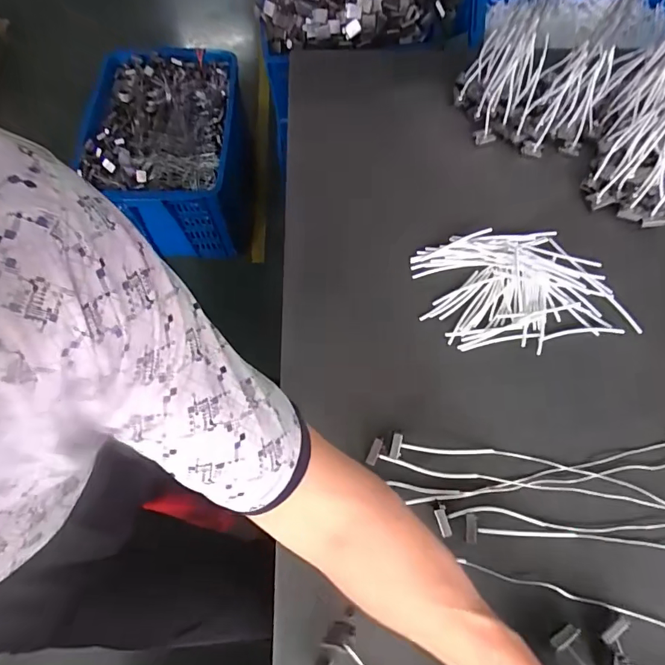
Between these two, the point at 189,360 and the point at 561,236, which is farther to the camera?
the point at 561,236

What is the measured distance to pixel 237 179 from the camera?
1.70 metres

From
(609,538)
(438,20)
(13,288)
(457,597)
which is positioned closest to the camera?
(13,288)

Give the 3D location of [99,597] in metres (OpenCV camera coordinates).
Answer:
(-0.252, 0.287, 0.486)

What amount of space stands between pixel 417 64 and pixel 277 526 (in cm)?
88.7

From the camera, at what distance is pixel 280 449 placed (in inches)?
11.35

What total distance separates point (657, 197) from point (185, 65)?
1.49m

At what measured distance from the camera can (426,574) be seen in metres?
0.34

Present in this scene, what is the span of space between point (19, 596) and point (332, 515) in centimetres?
36.2

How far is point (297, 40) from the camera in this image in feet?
3.40

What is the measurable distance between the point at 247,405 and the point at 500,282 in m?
0.49

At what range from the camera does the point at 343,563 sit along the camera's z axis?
33.9cm

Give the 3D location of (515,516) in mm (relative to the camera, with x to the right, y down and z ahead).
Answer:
(217, 218, 531)

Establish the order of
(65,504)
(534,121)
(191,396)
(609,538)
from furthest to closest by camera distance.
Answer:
(534,121) → (609,538) → (65,504) → (191,396)

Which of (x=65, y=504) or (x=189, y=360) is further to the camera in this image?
(x=65, y=504)

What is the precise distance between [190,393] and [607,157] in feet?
2.46

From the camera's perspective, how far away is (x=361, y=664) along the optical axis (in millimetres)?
478

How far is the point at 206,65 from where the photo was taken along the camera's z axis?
1.53 metres

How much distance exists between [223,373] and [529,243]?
1.876 feet

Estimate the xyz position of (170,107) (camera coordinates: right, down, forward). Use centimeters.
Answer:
(-55.9, -77.8, 154.9)

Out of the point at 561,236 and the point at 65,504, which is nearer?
the point at 65,504

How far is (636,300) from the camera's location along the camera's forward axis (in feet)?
2.16

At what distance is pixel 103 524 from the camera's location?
48.4 centimetres
